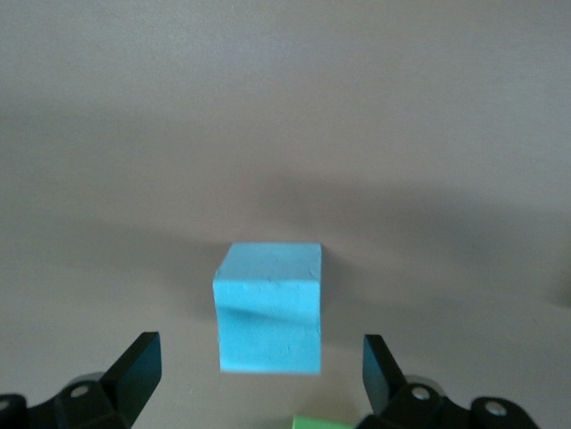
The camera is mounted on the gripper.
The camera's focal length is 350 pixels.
Question: The length of the block @ (266, 285) is what? Say it as you would aloud.
Answer: Seventy-nine millimetres.

Question: would the block @ (266, 285) be more than 23 millimetres across
Answer: Yes.

Question: Checking: how far is the block @ (266, 285) from my camera right now? Say it as you would aloud.
Answer: One hundred eighty-one millimetres.

